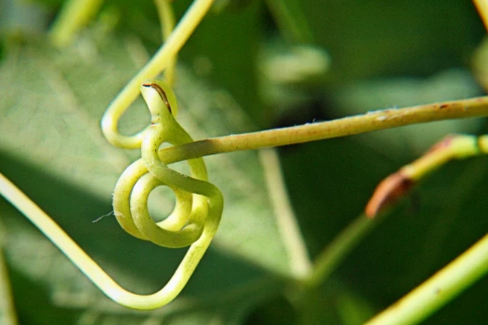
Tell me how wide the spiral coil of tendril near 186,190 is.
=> It's about 10 mm across.
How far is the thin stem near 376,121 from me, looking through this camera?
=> 78 mm, roughly.
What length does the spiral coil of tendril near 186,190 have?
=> Roughly 20 mm.
